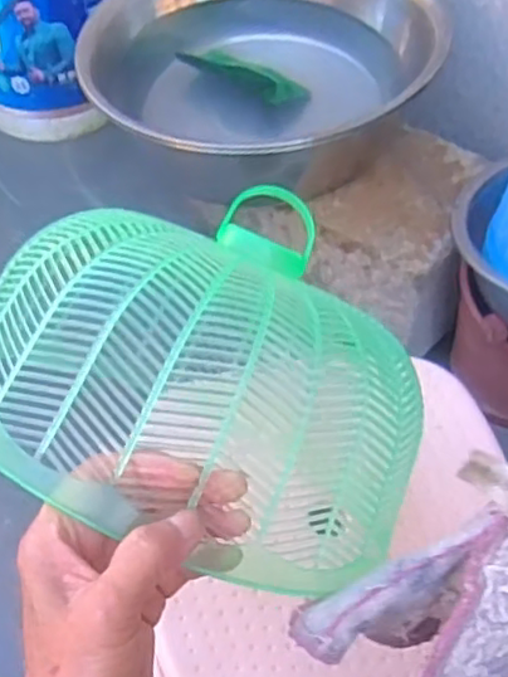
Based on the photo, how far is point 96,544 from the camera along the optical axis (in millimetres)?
285

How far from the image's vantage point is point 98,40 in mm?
917

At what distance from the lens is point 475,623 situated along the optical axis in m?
0.275

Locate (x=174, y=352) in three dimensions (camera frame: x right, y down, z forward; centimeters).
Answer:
(-3.1, 0.7, 29.0)

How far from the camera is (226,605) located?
44.7 centimetres

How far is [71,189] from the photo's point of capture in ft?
3.897

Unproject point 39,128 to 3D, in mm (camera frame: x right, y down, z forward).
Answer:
(-335, -315, 1205)

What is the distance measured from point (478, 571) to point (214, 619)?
21.8cm

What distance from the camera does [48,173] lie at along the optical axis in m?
1.209

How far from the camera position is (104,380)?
0.295m

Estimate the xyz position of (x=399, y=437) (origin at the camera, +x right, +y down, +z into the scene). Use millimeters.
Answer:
(62, 45, 336)

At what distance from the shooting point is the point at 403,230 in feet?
2.843

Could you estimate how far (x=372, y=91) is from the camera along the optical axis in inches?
38.76
